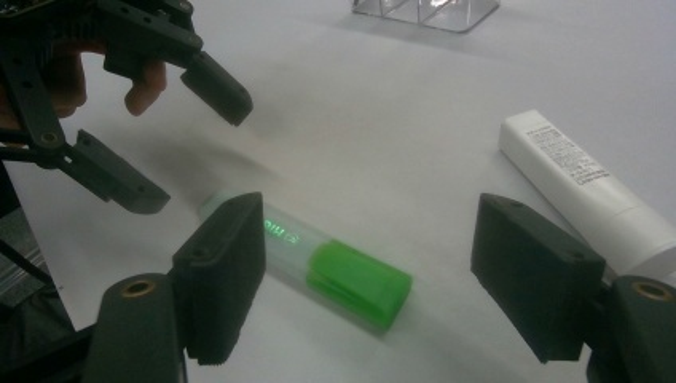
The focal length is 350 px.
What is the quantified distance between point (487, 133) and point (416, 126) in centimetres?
4.1

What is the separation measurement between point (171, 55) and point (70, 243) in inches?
5.21

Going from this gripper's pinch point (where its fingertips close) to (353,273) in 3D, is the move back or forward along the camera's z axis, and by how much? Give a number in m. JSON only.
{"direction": "forward", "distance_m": 0.031}

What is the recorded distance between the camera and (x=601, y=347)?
62mm

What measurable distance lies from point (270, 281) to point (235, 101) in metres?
0.105

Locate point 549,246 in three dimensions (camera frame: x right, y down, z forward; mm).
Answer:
(42, 11, 69)

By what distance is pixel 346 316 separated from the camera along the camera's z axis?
0.483 feet

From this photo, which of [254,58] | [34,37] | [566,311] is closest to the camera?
[566,311]

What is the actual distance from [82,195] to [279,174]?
147mm

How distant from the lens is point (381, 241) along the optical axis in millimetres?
167

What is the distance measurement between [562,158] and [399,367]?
0.365 ft

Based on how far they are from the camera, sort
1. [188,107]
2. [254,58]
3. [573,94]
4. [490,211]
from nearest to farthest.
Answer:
1. [490,211]
2. [573,94]
3. [188,107]
4. [254,58]

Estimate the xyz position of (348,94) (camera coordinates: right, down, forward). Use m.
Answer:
(0.008, -0.070, 0.253)

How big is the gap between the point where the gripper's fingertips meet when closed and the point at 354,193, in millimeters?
79

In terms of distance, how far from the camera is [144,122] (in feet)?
0.944

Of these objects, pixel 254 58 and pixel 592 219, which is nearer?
pixel 592 219

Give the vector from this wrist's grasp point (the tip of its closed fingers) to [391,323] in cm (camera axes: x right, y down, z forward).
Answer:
(1.3, 4.6, 2.6)

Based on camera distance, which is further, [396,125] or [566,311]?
[396,125]

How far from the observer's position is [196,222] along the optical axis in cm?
20.2

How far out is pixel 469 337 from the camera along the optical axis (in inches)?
5.20

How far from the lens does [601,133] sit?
0.596ft

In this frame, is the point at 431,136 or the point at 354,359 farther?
the point at 431,136

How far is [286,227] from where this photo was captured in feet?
0.557

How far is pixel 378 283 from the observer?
5.46 inches

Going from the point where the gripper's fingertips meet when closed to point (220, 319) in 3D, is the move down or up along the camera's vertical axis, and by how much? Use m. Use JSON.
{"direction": "down", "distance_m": 0.019}

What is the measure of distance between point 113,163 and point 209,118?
0.133 metres

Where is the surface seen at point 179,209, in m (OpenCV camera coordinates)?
(-0.097, 0.011, 0.211)
